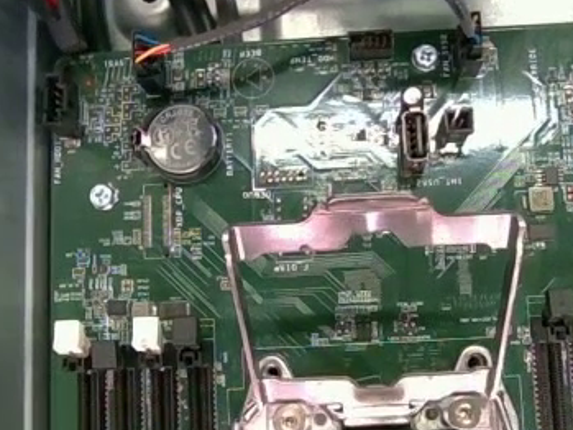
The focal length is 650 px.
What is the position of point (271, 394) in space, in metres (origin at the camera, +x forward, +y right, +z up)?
(0.173, -0.004, -0.048)

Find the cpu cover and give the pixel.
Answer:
[373, 224]

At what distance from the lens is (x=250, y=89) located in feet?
0.64

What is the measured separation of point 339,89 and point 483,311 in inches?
2.98

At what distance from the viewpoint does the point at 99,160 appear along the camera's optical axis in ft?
0.64

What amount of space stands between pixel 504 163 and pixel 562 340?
52 millimetres

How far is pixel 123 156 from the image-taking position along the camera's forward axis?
194mm

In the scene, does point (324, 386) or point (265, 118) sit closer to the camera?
point (324, 386)

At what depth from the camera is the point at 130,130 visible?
19.5 cm

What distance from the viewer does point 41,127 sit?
194 millimetres

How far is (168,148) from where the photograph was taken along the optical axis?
18.6 centimetres

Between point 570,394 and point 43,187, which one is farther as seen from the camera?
point 43,187

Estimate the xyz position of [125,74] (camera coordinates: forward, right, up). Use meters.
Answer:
(0.199, -0.047, 0.041)

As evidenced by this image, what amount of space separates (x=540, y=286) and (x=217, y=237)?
9.2 centimetres

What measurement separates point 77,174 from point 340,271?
3.21 inches

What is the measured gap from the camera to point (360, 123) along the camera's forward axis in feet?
0.62

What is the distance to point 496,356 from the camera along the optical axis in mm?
157
